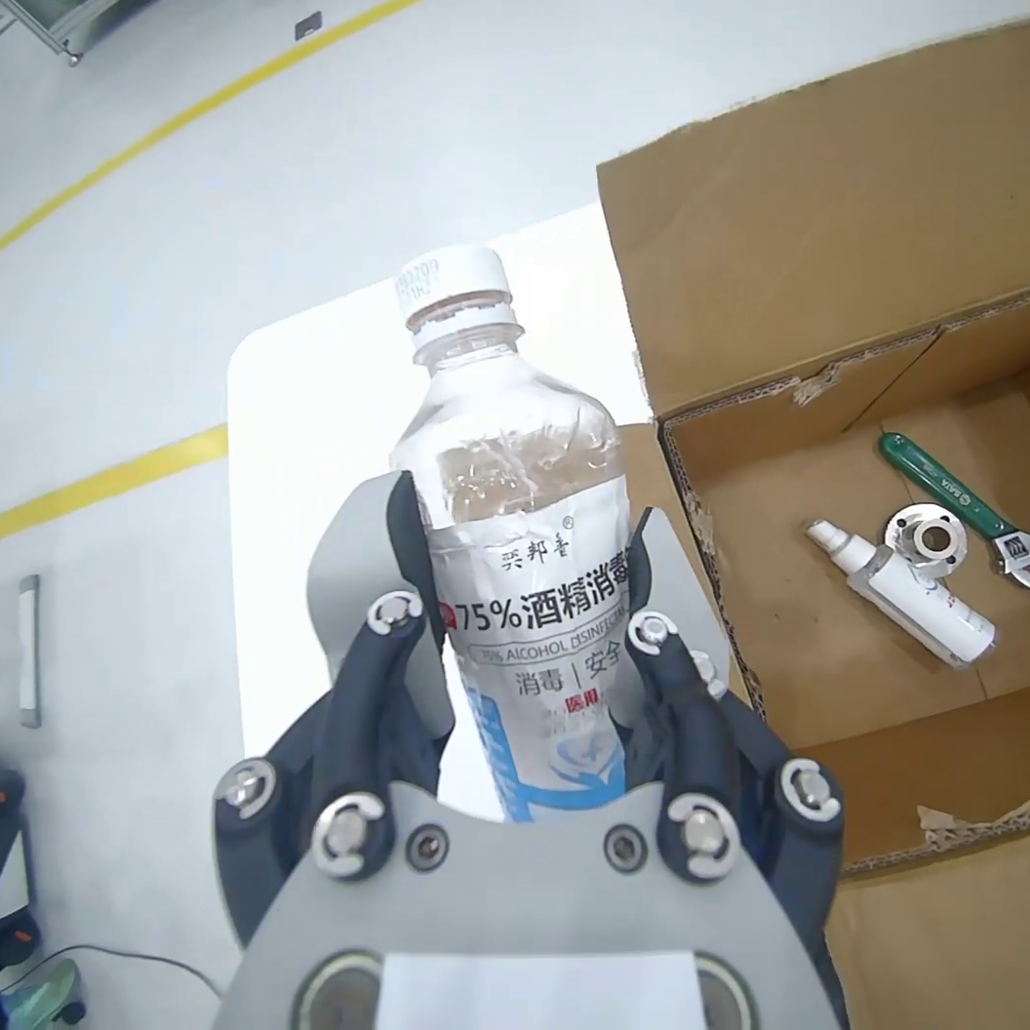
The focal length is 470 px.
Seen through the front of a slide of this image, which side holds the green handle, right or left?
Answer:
right
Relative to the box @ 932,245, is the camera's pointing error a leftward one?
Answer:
yes
